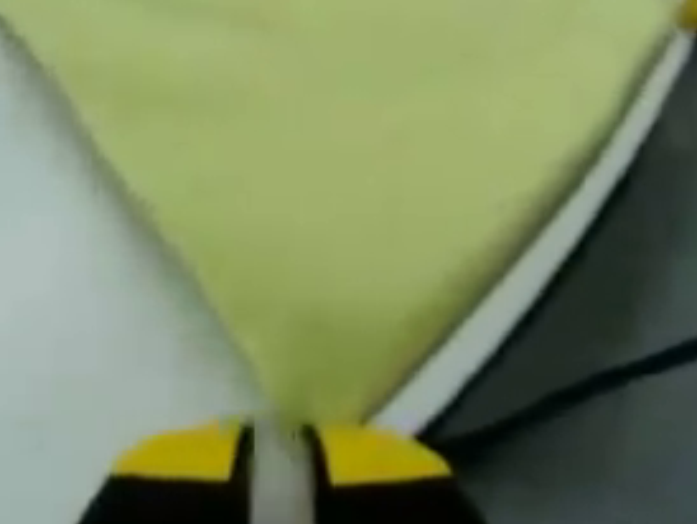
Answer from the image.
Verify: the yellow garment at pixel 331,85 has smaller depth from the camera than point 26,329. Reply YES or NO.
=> NO
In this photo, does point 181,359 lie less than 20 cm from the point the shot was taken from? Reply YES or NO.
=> YES
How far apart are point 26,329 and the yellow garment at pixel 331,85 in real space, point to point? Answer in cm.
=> Around 12.2 cm
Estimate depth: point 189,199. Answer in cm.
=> Around 14.2 cm
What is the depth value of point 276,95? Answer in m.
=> Around 0.165 m
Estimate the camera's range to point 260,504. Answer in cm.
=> Around 12.3 cm
